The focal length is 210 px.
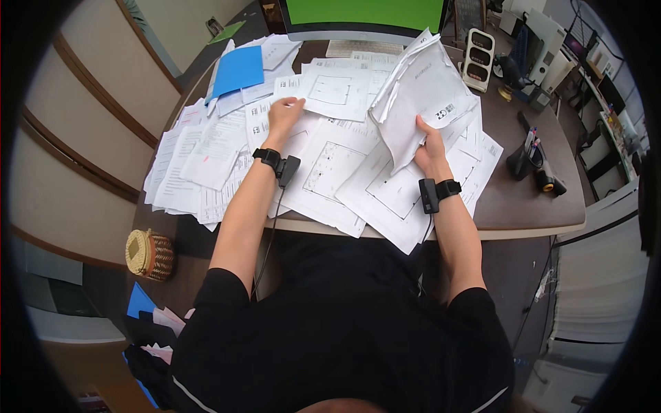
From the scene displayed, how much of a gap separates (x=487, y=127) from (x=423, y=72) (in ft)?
0.988

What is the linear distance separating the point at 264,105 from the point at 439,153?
1.605 feet

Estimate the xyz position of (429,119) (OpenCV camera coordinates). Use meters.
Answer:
(0.220, -0.185, 0.413)

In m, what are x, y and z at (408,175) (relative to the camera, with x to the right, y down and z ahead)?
(0.175, -0.060, 0.456)

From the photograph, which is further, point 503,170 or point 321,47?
point 321,47

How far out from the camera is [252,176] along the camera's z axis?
374 millimetres

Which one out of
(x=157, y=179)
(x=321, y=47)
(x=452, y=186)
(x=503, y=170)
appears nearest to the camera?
(x=452, y=186)

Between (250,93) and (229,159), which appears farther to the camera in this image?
(250,93)

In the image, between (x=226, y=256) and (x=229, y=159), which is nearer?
(x=226, y=256)

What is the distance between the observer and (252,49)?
2.206 feet

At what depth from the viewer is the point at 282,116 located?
0.436 meters

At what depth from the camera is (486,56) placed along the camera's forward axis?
0.427 metres

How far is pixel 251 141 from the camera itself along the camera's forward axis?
0.523m

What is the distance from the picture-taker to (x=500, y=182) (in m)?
0.435

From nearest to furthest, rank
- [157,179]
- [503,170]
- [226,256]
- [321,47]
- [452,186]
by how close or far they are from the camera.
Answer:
[226,256] → [452,186] → [503,170] → [157,179] → [321,47]

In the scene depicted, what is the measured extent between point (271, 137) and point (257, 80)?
35.0 cm

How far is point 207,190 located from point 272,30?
81.32 inches

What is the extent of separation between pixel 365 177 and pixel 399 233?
144 mm

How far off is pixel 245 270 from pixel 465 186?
1.646 ft

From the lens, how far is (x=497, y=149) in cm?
45.3

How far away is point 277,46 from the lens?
66.4 centimetres

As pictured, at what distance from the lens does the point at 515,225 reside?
423 millimetres

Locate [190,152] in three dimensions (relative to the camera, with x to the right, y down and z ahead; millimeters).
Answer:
(-427, -150, 523)
